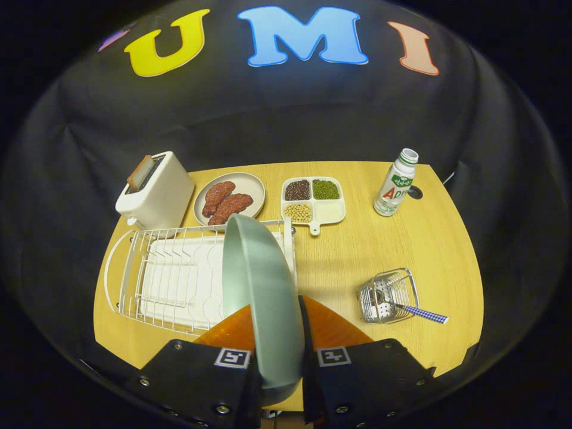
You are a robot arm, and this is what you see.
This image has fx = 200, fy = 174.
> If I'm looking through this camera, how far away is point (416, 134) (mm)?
562mm
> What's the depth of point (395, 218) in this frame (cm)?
44.1cm
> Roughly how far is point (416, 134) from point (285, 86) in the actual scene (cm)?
51.6cm
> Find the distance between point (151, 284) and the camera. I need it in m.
0.367m
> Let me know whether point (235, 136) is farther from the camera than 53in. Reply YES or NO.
NO
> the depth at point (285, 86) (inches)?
17.8in
